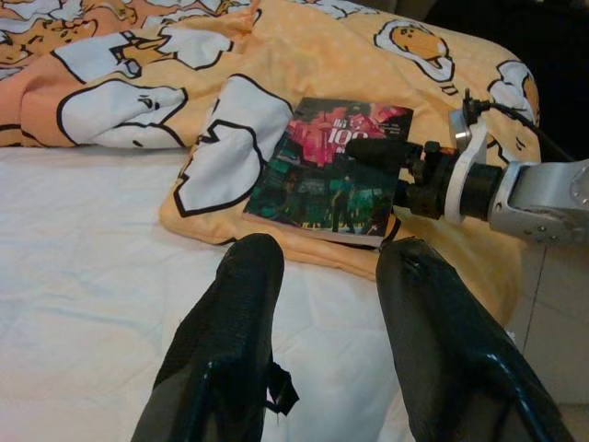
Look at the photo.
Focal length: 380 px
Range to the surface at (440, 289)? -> 7cm.
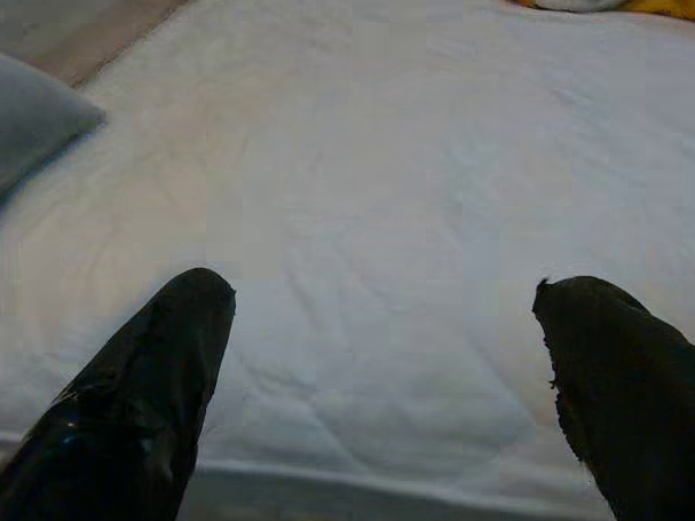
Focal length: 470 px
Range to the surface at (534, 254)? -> 32cm.
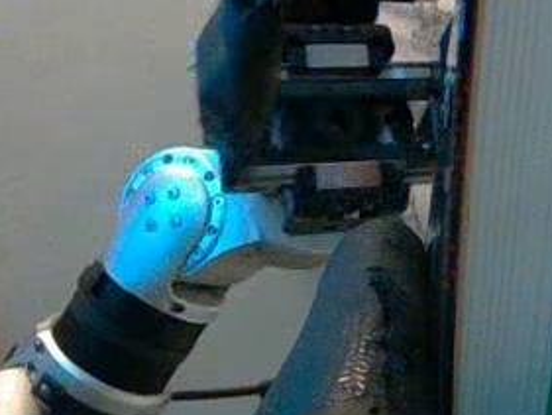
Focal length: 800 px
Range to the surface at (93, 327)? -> 37cm.
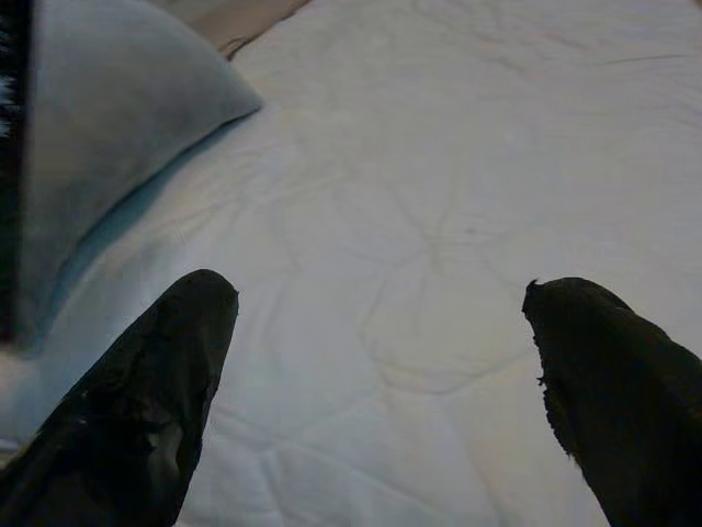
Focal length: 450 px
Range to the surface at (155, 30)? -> 44cm.
